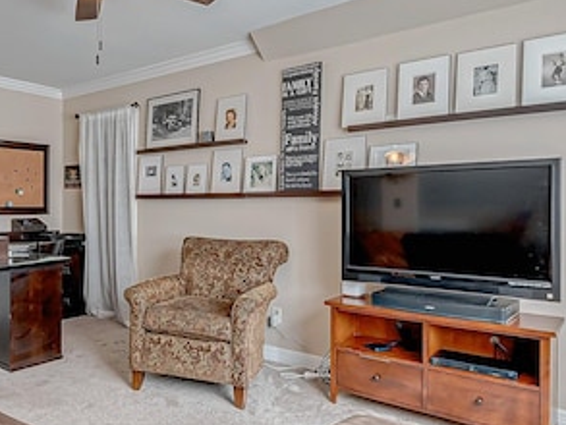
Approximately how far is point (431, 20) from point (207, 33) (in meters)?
1.45

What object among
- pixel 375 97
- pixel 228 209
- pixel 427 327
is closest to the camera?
pixel 427 327

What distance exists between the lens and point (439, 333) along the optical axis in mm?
3037

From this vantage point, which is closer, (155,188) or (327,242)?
(327,242)

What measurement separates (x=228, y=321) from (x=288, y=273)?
3.02 ft

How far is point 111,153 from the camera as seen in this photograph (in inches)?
182

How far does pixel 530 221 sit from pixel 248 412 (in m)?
1.68

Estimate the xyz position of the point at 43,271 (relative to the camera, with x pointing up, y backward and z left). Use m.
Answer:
(-0.42, -3.35, 1.69)

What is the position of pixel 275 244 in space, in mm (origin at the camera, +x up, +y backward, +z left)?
(-211, -3501, 86)

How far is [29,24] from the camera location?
125 inches

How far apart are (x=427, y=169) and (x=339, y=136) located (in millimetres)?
786

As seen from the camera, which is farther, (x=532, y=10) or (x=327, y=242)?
(x=327, y=242)

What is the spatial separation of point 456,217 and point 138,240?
2754mm

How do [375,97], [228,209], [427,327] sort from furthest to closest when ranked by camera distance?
[228,209] > [375,97] > [427,327]

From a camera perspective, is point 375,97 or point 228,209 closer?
point 375,97

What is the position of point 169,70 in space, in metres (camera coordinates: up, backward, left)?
(1.22, -4.32, 1.00)

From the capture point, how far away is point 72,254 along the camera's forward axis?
481 cm

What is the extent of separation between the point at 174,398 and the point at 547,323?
1918 millimetres

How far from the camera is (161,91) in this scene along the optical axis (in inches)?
173

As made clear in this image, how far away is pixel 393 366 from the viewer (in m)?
2.90

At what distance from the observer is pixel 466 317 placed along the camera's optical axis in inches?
108

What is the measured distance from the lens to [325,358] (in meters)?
3.59

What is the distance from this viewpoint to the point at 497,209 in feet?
9.20
